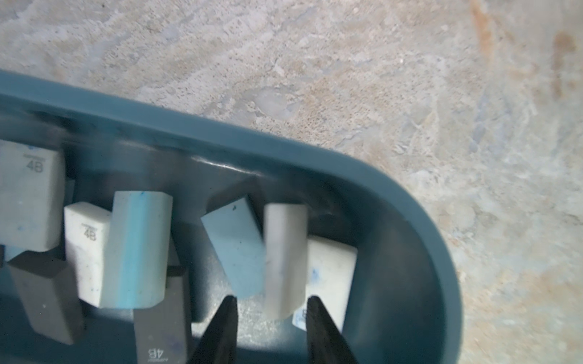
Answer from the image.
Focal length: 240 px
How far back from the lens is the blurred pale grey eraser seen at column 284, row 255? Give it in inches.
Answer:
4.2 inches
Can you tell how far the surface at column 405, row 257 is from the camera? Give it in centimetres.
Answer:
8.4 centimetres
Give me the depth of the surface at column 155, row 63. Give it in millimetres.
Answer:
116 millimetres
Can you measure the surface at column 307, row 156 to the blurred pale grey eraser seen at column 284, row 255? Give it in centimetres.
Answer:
5.7 centimetres
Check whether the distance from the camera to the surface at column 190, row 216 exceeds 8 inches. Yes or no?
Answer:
no
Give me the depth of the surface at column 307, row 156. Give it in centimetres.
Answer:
6.3 centimetres
